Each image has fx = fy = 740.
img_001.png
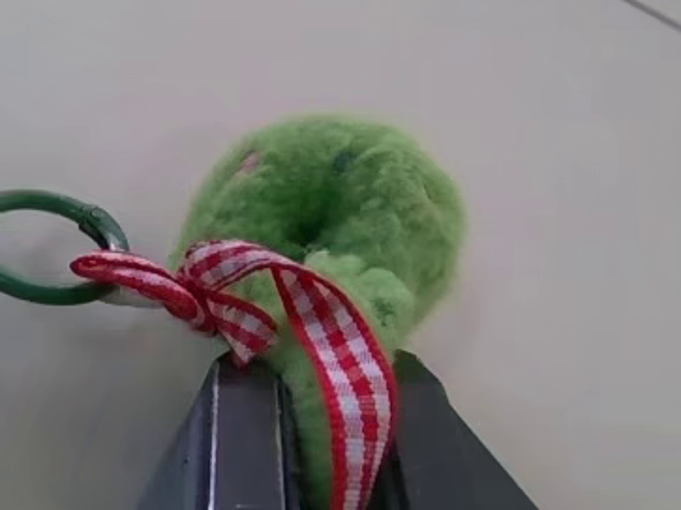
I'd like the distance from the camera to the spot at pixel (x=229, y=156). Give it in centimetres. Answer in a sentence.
Measured from the camera, the spot at pixel (x=229, y=156) is 10 cm away.
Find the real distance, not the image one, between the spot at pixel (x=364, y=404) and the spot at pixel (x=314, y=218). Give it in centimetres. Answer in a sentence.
The 3D distance between the spot at pixel (x=364, y=404) and the spot at pixel (x=314, y=218) comes to 4 cm.
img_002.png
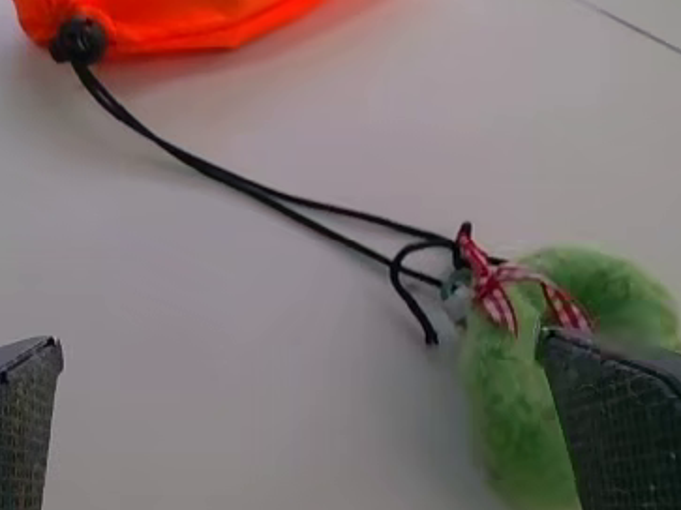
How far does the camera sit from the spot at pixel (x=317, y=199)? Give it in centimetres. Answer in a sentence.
In this image, the depth of the spot at pixel (x=317, y=199) is roughly 23 cm.
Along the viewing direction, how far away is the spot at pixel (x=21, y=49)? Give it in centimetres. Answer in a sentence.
The camera is separated from the spot at pixel (x=21, y=49) by 28 cm.
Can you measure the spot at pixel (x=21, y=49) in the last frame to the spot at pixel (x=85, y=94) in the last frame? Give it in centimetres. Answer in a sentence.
A string stretched from the spot at pixel (x=21, y=49) in the last frame to the spot at pixel (x=85, y=94) in the last frame would measure 4 cm.
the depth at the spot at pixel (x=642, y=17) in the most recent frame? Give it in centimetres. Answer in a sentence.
Looking through the camera, the spot at pixel (x=642, y=17) in the most recent frame is about 37 cm away.
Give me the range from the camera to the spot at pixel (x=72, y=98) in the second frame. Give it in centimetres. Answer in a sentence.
From where the picture was taken, the spot at pixel (x=72, y=98) in the second frame is about 26 cm away.
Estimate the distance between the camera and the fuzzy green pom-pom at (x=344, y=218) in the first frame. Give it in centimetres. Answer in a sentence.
Measured from the camera, the fuzzy green pom-pom at (x=344, y=218) in the first frame is 10 cm away.
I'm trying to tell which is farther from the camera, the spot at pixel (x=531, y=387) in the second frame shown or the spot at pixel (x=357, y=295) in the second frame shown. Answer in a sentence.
Out of the spot at pixel (x=531, y=387) in the second frame shown and the spot at pixel (x=357, y=295) in the second frame shown, the one further from the camera is the spot at pixel (x=357, y=295) in the second frame shown.
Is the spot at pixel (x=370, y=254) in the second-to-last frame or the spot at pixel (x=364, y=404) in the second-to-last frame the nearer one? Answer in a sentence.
Out of the spot at pixel (x=370, y=254) in the second-to-last frame and the spot at pixel (x=364, y=404) in the second-to-last frame, closest to the camera is the spot at pixel (x=364, y=404) in the second-to-last frame.
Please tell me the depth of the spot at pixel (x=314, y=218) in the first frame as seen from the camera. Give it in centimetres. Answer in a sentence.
From the lens, the spot at pixel (x=314, y=218) in the first frame is about 10 cm away.
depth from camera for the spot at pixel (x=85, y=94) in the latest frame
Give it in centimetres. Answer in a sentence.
The distance between the lens and the spot at pixel (x=85, y=94) in the latest frame is 26 cm.
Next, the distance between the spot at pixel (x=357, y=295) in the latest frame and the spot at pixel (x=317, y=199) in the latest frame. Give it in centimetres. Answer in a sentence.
The direct distance between the spot at pixel (x=357, y=295) in the latest frame and the spot at pixel (x=317, y=199) in the latest frame works out to 4 cm.
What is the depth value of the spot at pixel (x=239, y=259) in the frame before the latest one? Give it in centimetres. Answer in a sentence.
The range from the camera to the spot at pixel (x=239, y=259) in the frame before the latest one is 8 cm.
